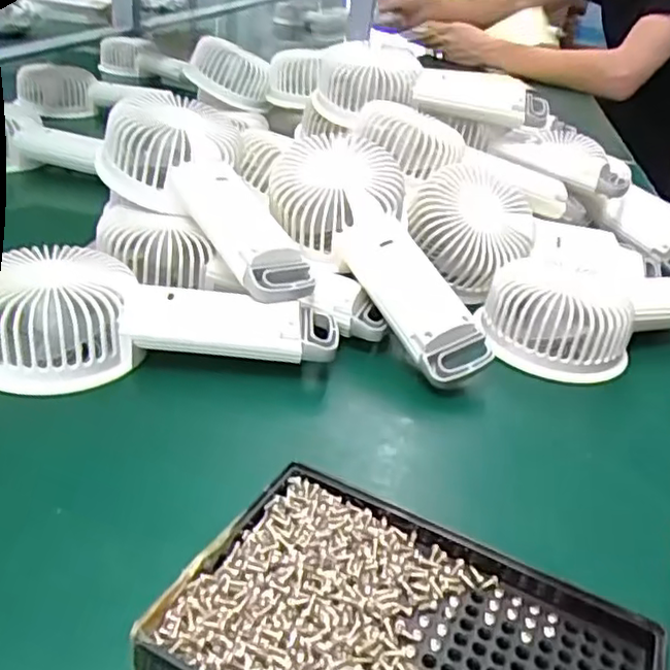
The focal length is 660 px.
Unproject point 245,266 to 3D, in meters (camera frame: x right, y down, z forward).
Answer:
(-0.045, -0.035, 0.338)

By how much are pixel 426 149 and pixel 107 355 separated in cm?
26.0

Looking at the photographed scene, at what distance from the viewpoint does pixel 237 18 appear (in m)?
1.79

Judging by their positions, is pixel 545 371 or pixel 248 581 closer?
pixel 248 581

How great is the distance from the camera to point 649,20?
1.02 meters

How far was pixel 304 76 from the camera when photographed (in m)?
0.58

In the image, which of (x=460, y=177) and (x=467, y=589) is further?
(x=460, y=177)

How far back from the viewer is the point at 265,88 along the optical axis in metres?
0.61

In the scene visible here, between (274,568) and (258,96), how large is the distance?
1.672 ft

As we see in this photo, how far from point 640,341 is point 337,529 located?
262 mm

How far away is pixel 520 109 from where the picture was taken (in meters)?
0.50

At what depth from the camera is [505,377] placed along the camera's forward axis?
365 millimetres

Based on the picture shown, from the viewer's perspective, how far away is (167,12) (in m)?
1.34

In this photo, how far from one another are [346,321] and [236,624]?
7.54 inches

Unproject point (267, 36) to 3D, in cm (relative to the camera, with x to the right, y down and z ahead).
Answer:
(-19.0, -83.8, 186.2)

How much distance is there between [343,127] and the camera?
511 millimetres

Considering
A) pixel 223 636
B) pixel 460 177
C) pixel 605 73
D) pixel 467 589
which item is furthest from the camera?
pixel 605 73

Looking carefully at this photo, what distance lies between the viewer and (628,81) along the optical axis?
1.10m

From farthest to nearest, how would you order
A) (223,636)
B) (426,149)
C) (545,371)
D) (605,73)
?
(605,73), (426,149), (545,371), (223,636)

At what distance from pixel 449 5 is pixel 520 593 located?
1.28m

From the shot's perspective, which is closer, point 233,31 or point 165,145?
point 165,145

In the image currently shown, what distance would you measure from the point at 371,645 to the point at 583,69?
109.6 cm

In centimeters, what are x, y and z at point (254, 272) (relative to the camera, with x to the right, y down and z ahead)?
(-4.1, -3.2, 33.8)
